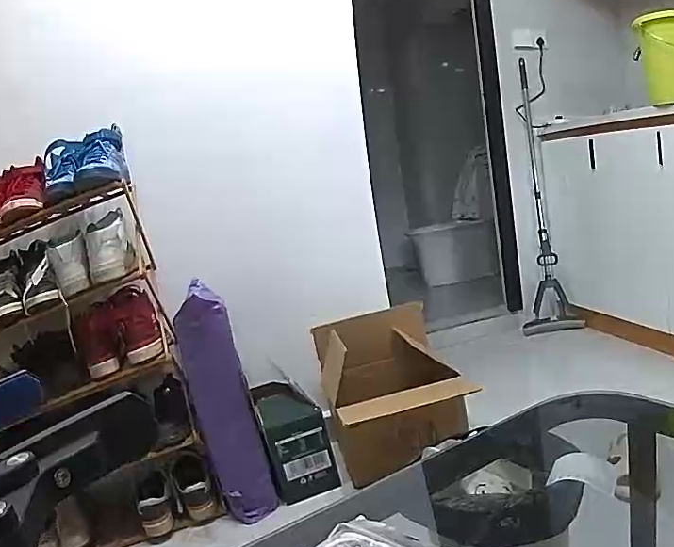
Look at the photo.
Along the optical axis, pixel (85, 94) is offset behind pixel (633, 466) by 0.96 m.
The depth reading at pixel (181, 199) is 1.56 m.
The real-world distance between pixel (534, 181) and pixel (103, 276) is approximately 1.81 m.
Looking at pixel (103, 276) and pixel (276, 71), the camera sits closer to pixel (103, 276).
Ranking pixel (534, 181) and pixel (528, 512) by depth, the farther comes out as pixel (534, 181).
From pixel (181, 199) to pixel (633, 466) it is 1.35 m.
